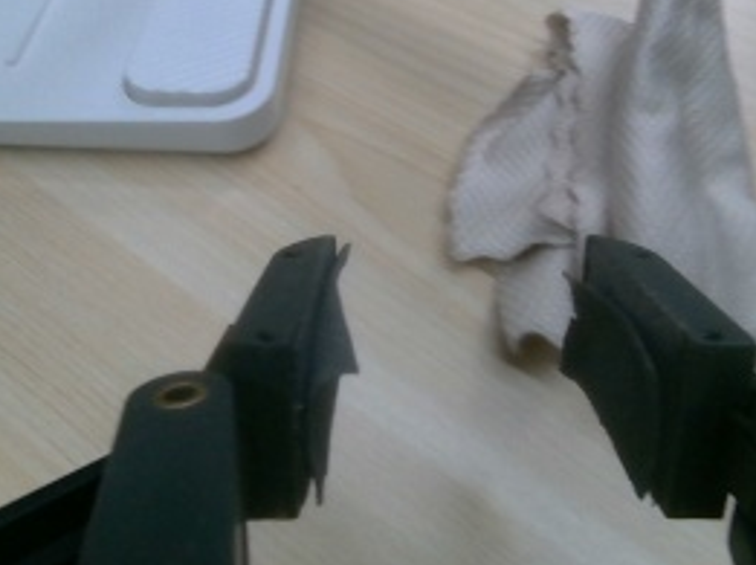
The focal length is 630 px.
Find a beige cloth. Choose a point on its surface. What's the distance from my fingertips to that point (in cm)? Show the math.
Where the fingertips would meet: at (451, 280), depth ≈ 11.2 cm
Beige cloth: at (609, 149), depth ≈ 19.6 cm
Forward = object depth − fingertip depth = 19.6 − 11.2 = 8.4 cm
Right of the fingertips ≈ 5.6 cm
Down from the fingertips ≈ -3.6 cm
Distance = √(forward² + right² + down²) = √(8.4² + 5.6² + (-3.6)²) = 10.7 cm
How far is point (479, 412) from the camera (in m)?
0.159
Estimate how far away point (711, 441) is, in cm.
7.2
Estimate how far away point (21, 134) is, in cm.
18.7
